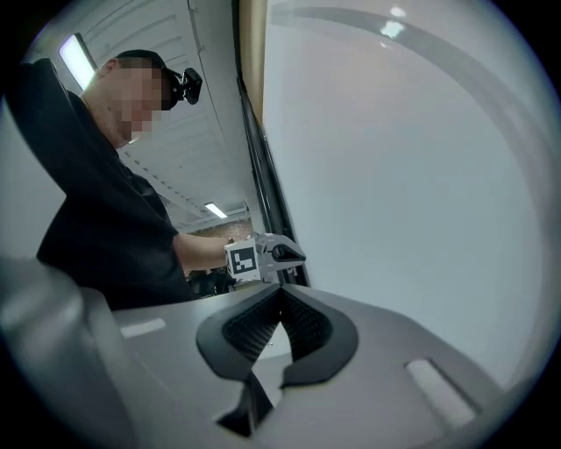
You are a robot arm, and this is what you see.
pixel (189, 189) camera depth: 2.80m.
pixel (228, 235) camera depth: 4.90m.
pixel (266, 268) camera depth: 0.31m.
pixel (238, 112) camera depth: 1.30m.
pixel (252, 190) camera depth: 3.44m.
